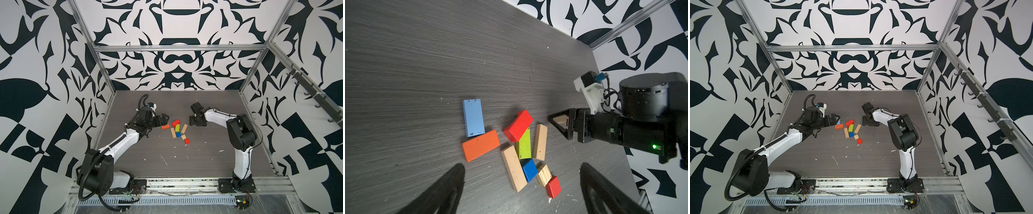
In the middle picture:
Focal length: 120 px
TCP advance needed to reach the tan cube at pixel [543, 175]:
4.1 in.
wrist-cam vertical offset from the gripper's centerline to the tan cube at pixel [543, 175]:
Down: 6.4 in.
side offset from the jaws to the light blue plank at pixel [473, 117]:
Left: 3.2 in.
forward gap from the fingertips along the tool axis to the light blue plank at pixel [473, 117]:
4.6 in.
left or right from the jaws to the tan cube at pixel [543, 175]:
Right.
